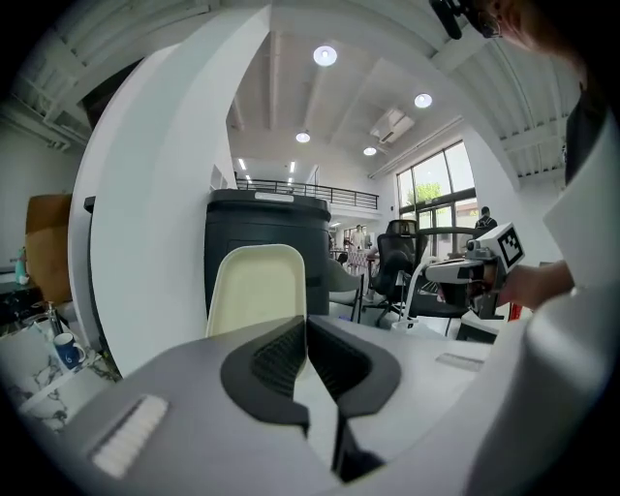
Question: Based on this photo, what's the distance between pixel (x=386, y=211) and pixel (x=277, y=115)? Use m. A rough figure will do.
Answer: Around 6.45 meters.

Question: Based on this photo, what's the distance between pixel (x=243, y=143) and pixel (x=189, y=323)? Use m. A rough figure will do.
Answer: Around 6.87 meters.

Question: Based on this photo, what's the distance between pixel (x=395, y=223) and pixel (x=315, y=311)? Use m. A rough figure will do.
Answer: Around 1.25 meters.

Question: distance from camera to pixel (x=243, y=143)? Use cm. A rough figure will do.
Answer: The depth is 503 centimeters.

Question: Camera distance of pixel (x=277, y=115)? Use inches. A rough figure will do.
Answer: It's 183 inches away.

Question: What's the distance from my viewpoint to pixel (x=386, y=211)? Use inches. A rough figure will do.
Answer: Maybe 258 inches.

